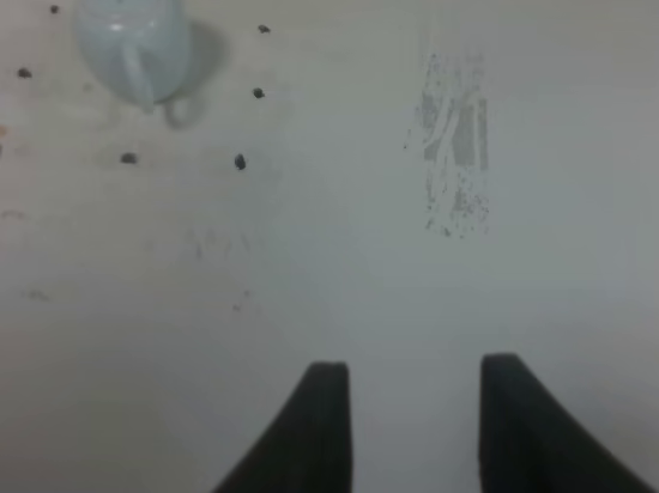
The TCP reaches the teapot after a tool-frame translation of 0.155 metres left, 0.009 metres up and 0.356 metres forward.
